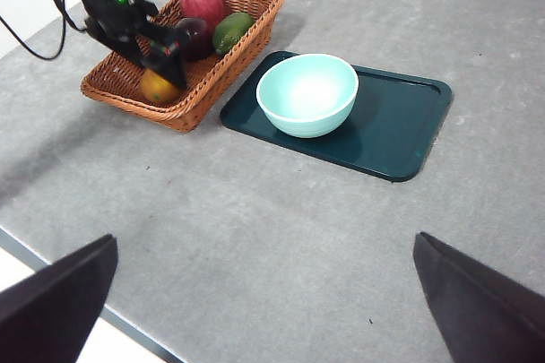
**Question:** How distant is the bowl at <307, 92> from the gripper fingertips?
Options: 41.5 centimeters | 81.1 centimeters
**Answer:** 41.5 centimeters

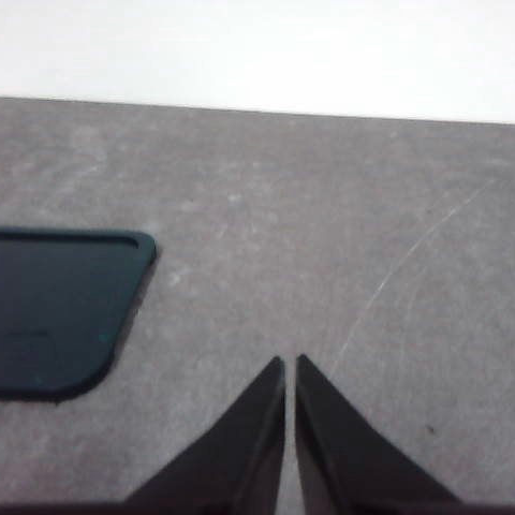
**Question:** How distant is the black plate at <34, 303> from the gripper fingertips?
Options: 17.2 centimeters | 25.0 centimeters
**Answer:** 25.0 centimeters

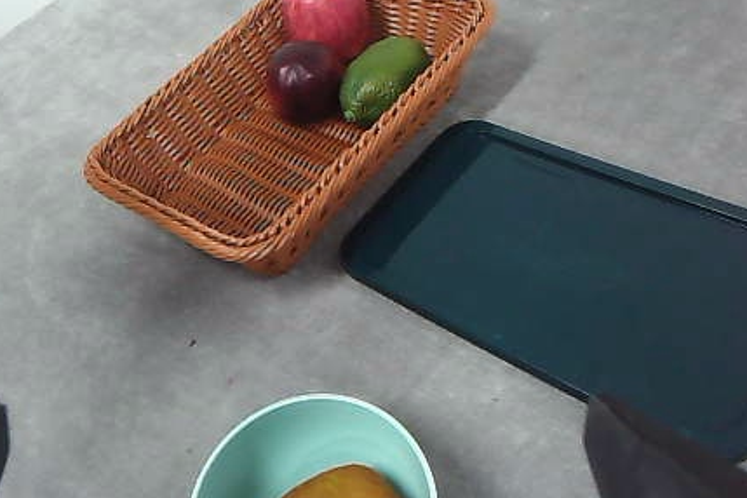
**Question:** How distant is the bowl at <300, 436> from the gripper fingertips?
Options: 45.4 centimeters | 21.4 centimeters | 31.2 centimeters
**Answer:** 31.2 centimeters

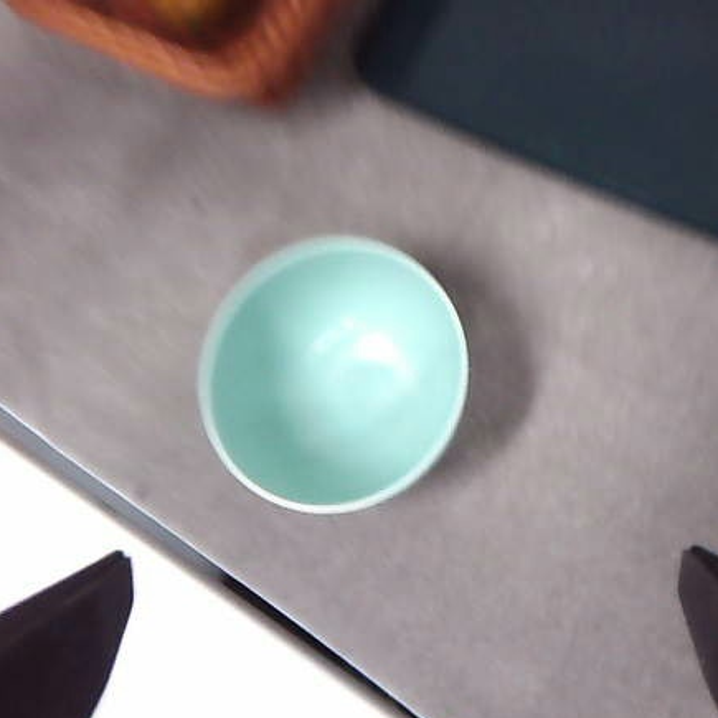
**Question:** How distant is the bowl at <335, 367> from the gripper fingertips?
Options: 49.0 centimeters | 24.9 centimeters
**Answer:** 24.9 centimeters

